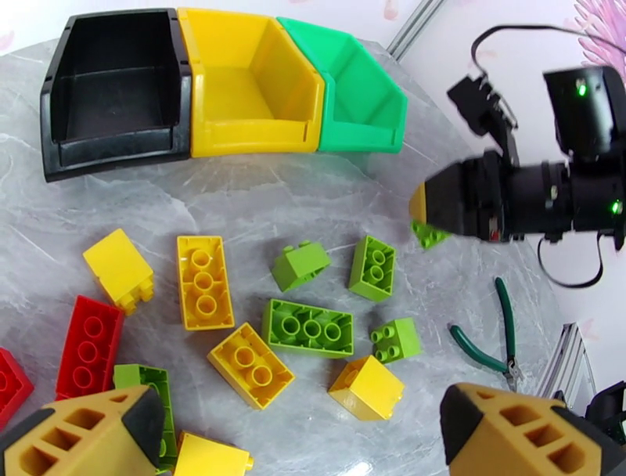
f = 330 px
(1) Would turning the camera to the left make the black bin at x=117, y=153 drift toward the edge of the frame?
Solution: no
(2) In a horizontally flipped print of this photo, which half, left or right, should you tell a friend to check for the part of the black bin at x=117, y=153?
Solution: right
